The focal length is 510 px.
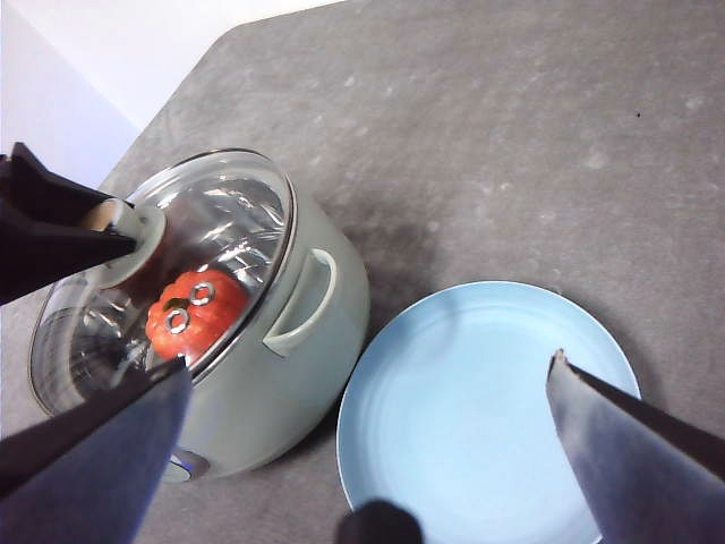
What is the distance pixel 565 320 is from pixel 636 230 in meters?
0.09

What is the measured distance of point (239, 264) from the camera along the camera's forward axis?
0.48 metres

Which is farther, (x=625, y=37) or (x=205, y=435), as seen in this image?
(x=625, y=37)

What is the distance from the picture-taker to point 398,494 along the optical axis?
1.145ft

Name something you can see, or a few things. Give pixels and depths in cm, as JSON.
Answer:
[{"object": "plate", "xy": [487, 421], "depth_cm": 35.0}, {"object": "orange-red pumpkin", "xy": [195, 314], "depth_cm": 38.9}]

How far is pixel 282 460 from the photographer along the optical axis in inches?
16.16

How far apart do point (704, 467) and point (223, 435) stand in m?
0.31

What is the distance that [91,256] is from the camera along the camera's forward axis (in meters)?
0.32

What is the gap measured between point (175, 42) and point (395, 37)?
24.42 inches

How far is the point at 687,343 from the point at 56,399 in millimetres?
427

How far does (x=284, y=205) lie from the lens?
355 mm

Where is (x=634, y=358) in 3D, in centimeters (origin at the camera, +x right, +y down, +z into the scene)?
(16.9, 5.7, 32.9)

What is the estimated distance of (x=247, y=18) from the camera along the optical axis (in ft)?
3.16

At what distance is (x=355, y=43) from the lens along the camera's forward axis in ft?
2.40

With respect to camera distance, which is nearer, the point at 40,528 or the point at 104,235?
the point at 40,528

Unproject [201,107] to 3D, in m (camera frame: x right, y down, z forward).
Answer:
(-0.284, -0.272, 0.853)

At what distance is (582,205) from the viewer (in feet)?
1.34

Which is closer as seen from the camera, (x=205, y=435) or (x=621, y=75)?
(x=205, y=435)
